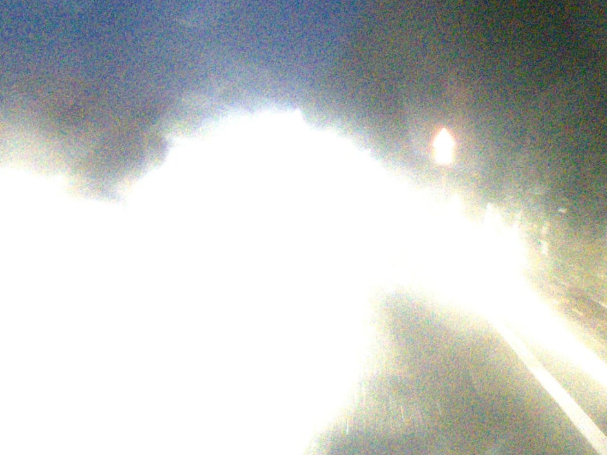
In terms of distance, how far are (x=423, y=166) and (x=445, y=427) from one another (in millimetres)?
38248

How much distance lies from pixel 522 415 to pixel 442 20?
38.4 m

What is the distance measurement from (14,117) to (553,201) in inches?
544

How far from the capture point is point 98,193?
11.0 m

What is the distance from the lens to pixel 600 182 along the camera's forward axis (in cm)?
1238

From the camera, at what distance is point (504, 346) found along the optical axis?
938 centimetres

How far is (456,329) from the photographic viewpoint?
425 inches

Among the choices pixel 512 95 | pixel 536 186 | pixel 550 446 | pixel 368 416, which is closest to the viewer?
pixel 550 446

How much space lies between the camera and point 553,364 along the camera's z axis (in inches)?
332

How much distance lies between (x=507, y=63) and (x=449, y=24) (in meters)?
5.78

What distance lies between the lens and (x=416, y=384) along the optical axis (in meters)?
7.93

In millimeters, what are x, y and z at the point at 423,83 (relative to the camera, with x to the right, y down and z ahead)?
(5107, -5864, 44061)

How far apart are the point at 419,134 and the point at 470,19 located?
5448 mm

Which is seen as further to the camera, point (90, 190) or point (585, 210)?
point (585, 210)

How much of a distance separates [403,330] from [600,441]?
444 cm

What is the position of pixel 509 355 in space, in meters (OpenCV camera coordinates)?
(1.77, 1.06, 8.95)

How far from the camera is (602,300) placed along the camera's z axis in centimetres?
1131

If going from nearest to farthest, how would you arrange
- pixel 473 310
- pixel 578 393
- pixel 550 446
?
pixel 550 446, pixel 578 393, pixel 473 310

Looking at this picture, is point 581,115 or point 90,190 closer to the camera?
point 90,190

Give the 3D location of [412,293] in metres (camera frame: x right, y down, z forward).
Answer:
(1.45, 0.84, 13.90)

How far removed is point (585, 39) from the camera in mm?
25399

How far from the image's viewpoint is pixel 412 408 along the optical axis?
7.01m

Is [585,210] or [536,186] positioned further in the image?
[536,186]
